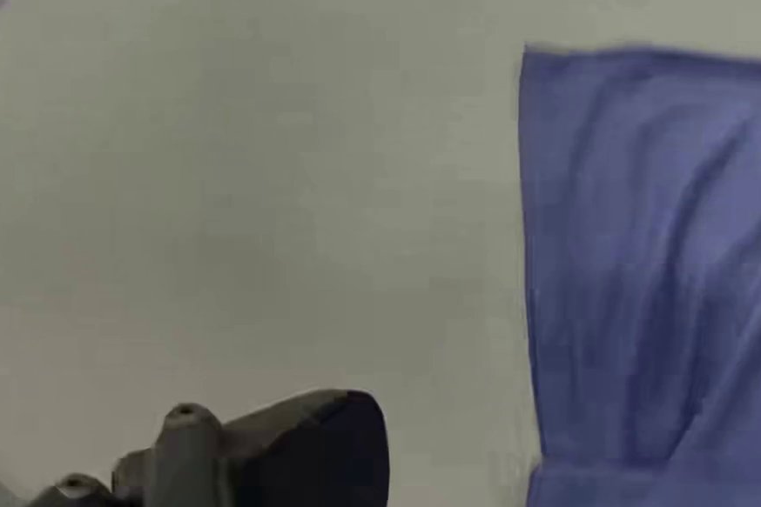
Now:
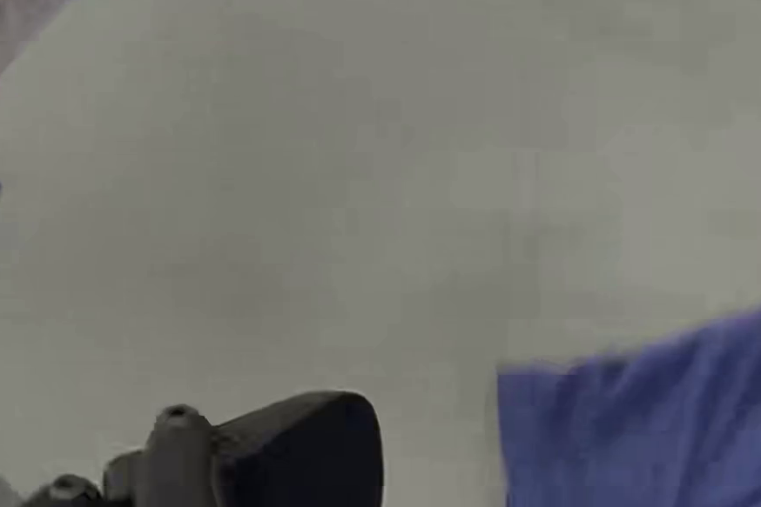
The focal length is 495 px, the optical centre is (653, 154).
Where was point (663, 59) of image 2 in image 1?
[679, 37]
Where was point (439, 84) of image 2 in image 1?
[445, 50]
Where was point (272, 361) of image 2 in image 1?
[257, 337]
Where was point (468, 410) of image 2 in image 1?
[467, 397]
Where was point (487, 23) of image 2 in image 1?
out of view
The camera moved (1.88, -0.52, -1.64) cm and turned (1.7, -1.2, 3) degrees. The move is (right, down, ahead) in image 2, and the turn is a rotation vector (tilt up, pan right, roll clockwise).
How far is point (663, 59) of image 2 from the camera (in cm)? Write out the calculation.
In image 1: (679, 37)
Lens distortion: small
Corrected for the turn = (679, 37) rotated by (-1.7, 1.2, -3) degrees = (683, 51)
Parallax in x = 683 − 663 = 20 px
Pixels from centre = 683 − 653 = 30 px
Depth = (focal length × move right − pixels from centre × move ahead) ÷ parallax = (495 × 1.88 − 30 × (-1.64)) ÷ 20 = (930.6 − (-49.2)) ÷ 20 = 979.8 ÷ 20 = 49.0 cm
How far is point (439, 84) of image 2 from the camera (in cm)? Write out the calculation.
In image 1: (445, 50)
Lens distortion: too large to triangulate
Depth ≈ 41.4 cm
